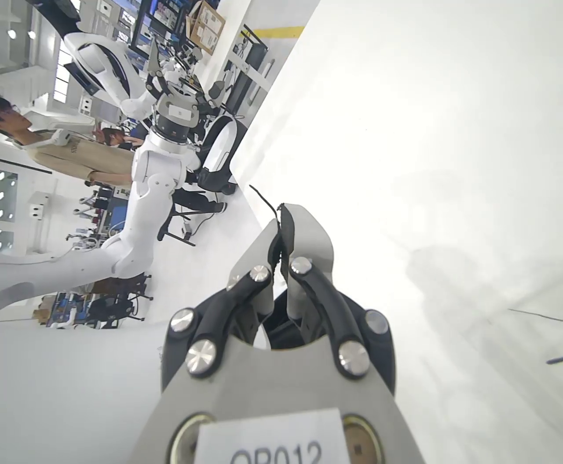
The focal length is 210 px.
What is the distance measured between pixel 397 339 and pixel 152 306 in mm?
4283

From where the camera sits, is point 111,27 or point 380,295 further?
point 111,27

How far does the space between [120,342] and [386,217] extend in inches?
18.98

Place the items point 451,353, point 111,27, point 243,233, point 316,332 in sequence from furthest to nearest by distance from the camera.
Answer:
point 111,27, point 243,233, point 451,353, point 316,332

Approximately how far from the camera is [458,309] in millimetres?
197

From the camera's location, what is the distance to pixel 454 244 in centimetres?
21.1

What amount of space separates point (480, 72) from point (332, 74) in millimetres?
249

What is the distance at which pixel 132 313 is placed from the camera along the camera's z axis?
355.6cm

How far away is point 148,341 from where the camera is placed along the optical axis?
0.35 meters

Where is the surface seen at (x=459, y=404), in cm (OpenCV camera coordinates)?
(16.1, 17.2, 18.2)

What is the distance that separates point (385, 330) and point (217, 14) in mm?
1908

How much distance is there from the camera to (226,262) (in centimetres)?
197.2

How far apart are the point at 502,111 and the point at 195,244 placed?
9.382 ft

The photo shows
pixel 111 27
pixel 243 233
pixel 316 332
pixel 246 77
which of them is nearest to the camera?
pixel 316 332

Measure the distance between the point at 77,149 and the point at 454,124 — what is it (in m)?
2.04

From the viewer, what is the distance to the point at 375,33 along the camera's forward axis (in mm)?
342

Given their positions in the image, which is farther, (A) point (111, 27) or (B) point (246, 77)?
(A) point (111, 27)

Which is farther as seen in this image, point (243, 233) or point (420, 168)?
point (243, 233)

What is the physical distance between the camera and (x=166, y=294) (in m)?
3.10

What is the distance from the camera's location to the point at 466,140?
22.3 cm

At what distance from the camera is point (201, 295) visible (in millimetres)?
2256

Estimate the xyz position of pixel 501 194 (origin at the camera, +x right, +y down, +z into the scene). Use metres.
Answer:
(0.211, -0.025, 0.194)

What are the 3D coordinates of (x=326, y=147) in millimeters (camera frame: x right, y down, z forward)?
(76, -134, 369)
